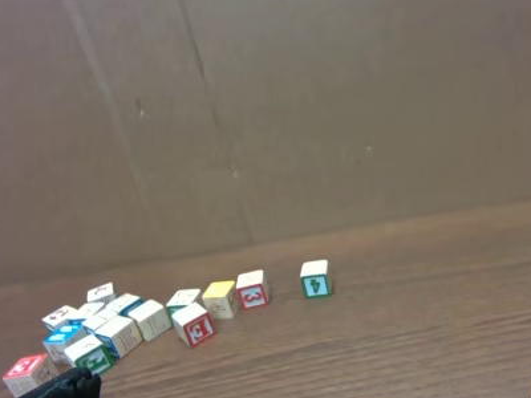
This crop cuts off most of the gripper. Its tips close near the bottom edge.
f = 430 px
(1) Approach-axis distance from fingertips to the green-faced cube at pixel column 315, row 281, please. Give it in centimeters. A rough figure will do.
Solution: About 34 centimeters, forward only.
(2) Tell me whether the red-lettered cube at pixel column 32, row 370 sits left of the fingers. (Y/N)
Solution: Y
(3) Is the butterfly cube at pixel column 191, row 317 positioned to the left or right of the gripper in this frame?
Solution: For the butterfly cube at pixel column 191, row 317, it's left.
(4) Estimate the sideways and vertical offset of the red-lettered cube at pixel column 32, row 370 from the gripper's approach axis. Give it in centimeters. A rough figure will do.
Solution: It's 29 centimeters to the left and 22 centimeters down in the gripper's frame.
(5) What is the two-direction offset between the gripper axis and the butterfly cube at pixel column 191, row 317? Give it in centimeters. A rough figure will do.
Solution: The in-plane displacement from the gripper axis to the butterfly cube at pixel column 191, row 317 amounts to 14 centimeters to the left and 19 centimeters down.
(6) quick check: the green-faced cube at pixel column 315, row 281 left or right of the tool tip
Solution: Left!
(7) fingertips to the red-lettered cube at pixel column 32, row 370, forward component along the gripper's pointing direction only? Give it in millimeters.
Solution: It's 244 millimeters.
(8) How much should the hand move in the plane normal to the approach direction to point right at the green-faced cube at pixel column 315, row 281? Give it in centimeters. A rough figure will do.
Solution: The sideways and vertical offset from the gripper's axis to the green-faced cube at pixel column 315, row 281 is 2 centimeters to the left and 17 centimeters down.
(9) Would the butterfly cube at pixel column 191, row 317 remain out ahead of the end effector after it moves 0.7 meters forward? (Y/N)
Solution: N
